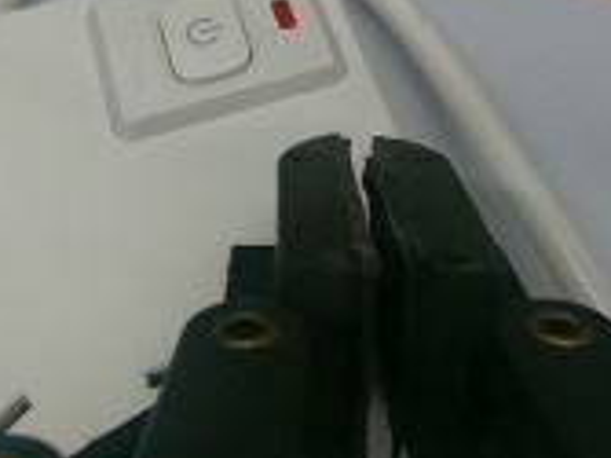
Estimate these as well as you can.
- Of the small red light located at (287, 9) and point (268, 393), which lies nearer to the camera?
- Point (268, 393)
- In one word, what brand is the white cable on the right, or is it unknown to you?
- Unknown
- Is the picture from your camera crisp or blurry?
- Somewhat blurry
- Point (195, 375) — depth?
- 6.5cm
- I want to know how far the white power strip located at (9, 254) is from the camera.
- 11.7cm
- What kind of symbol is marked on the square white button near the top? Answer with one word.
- Power
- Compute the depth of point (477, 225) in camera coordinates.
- 8.0cm
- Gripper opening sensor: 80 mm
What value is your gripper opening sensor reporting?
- 80 mm
